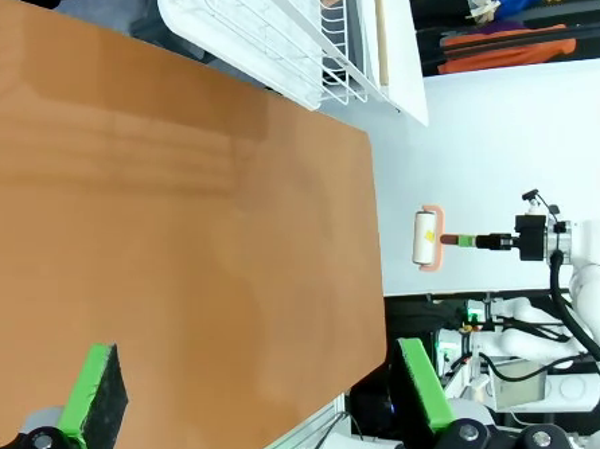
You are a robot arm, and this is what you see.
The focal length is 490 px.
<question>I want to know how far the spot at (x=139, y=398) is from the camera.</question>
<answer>roughly 50.9 cm</answer>
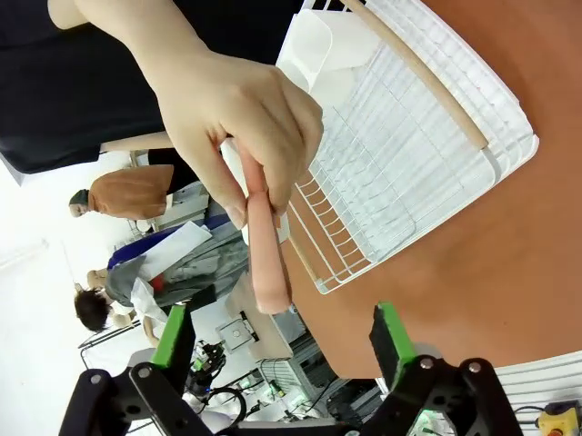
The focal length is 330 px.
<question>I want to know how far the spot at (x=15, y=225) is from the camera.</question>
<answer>roughly 340.5 cm</answer>
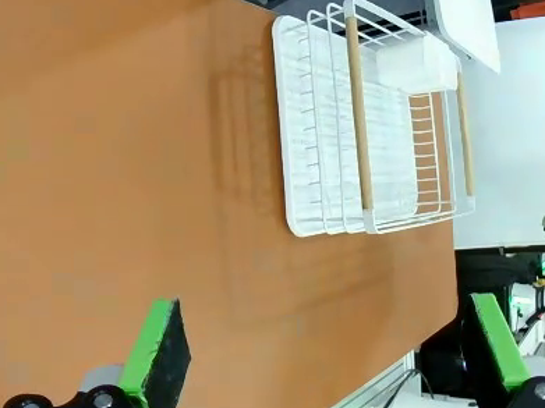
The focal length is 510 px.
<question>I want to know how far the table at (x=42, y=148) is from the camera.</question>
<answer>roughly 41.9 cm</answer>
